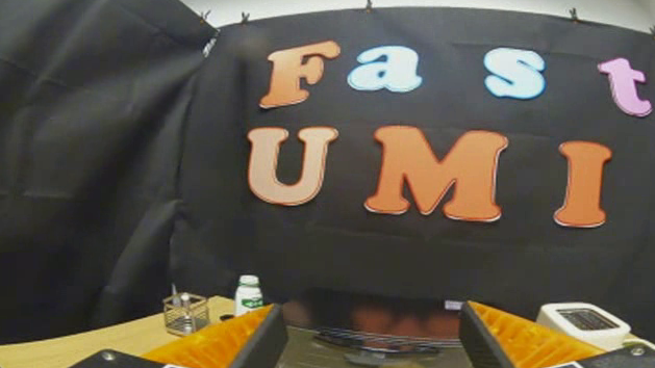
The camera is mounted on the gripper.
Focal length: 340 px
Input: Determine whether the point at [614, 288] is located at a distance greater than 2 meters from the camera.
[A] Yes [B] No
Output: [B] No
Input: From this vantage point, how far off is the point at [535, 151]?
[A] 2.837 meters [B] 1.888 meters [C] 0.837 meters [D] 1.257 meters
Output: [C] 0.837 meters
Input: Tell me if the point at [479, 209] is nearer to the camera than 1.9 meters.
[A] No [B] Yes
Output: [B] Yes
